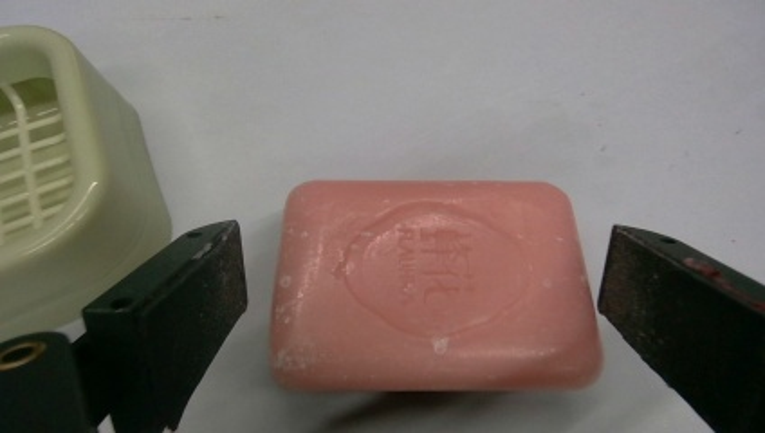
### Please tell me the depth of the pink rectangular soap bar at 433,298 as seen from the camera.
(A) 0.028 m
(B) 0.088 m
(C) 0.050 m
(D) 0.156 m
(B)

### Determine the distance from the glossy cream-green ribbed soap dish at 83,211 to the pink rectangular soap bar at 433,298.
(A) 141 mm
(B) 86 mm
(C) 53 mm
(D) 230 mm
(B)

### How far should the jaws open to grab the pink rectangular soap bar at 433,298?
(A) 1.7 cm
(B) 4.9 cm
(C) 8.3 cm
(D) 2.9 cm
(B)

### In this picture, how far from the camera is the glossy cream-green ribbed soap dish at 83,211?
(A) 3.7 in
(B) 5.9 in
(A)

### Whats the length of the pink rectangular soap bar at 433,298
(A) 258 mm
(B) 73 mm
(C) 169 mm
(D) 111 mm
(B)

